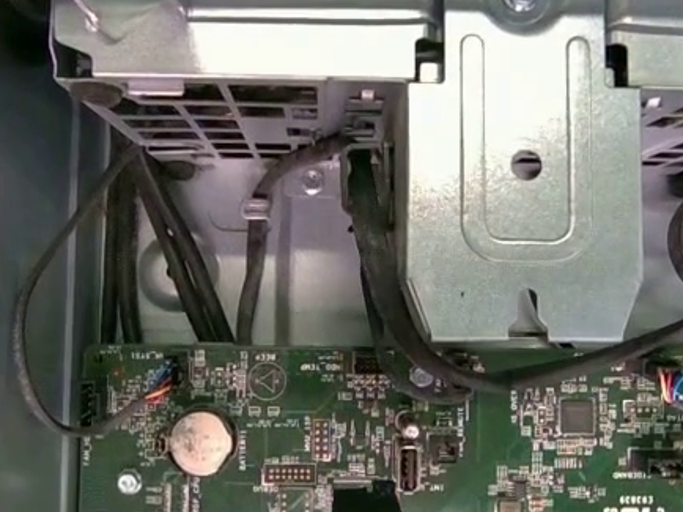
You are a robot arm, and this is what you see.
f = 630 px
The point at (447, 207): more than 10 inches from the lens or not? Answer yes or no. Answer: No.
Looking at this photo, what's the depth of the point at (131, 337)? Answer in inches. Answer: 8 inches.
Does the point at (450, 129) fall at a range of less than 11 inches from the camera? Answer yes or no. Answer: Yes.
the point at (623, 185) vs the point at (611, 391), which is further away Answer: The point at (611, 391).
